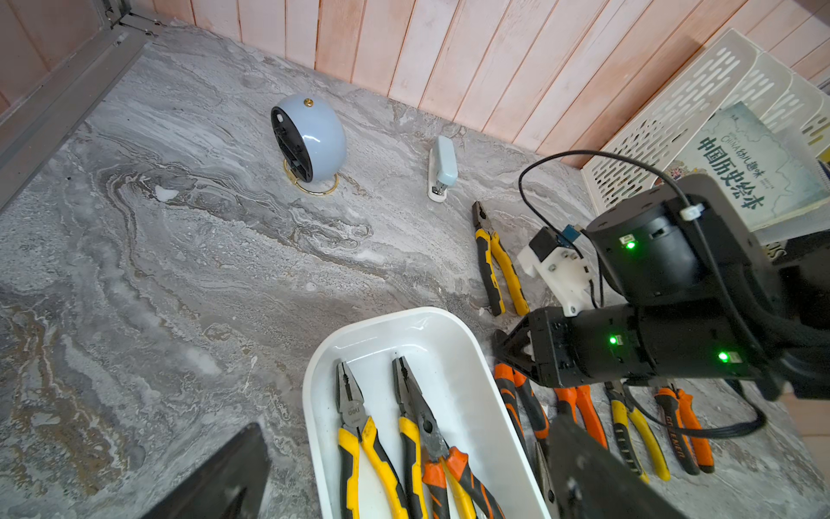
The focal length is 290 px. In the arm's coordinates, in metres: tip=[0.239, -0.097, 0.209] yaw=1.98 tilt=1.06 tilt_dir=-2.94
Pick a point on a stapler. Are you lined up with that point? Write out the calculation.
Stapler: pixel (442, 168)
Where the gripper would land if it went straight down: (333, 447)
Offset right in the picture ≈ 0.106 m
Offset up in the picture ≈ 0.315 m
Picture right, in the arm's axes = (cos(yaw), sin(yaw)) = (cos(1.98), sin(1.98)) = (-0.398, 0.917)
Picture up, in the arm's axes = (-sin(yaw), cos(yaw)) = (-0.917, -0.398)
Move = offset right * picture right + offset up * picture up = 0.106 * (-0.398, 0.917) + 0.315 * (-0.917, -0.398) = (-0.331, -0.028) m
Target = tip + move = (0.239, -0.097) + (-0.331, -0.028) = (-0.092, -0.125) m
Distance to move = sqrt((-0.331)^2 + (-0.028)^2) = 0.332 m
Lined up (within 0.02 m)? 0.332 >= 0.02, so no
